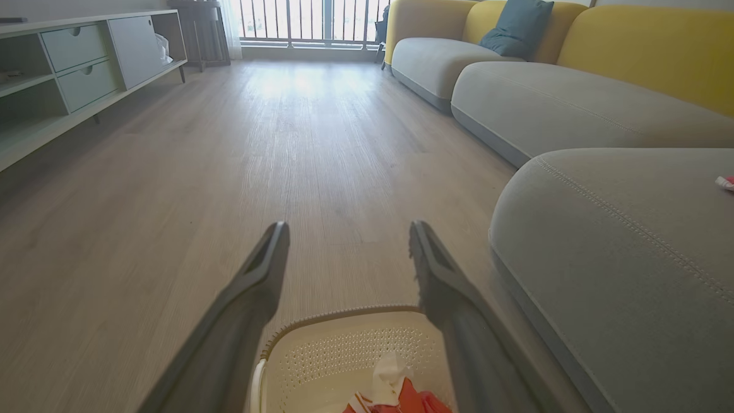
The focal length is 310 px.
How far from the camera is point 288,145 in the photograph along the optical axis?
1372 millimetres

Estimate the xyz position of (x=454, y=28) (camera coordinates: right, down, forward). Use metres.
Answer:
(0.700, -1.427, 2.419)

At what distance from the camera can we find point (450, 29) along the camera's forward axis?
2426 mm

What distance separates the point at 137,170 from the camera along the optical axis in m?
1.119

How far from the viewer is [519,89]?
1.198m

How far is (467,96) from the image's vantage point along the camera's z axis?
1527mm

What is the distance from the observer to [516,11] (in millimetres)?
1746

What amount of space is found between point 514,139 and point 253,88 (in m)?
1.759

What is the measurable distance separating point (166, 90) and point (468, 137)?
6.402ft

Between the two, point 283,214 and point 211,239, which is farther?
point 283,214

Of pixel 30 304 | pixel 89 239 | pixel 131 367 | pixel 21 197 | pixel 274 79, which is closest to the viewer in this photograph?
pixel 131 367

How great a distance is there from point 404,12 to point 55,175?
2.457 meters

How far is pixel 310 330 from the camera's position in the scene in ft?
1.583

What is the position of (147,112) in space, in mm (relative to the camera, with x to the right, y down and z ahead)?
(-1222, -524, 1644)

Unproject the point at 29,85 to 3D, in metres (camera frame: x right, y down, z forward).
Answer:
(-1.065, -0.380, 0.878)

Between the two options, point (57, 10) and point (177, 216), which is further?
point (57, 10)

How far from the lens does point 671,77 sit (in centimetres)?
110.6

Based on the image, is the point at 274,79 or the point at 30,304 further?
the point at 274,79

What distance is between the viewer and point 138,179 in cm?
106.1

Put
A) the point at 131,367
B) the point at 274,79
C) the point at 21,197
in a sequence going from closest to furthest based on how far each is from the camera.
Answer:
the point at 131,367
the point at 21,197
the point at 274,79

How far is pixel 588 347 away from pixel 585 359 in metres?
0.023

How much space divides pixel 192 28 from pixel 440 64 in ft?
6.894

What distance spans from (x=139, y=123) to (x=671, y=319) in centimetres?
197.5
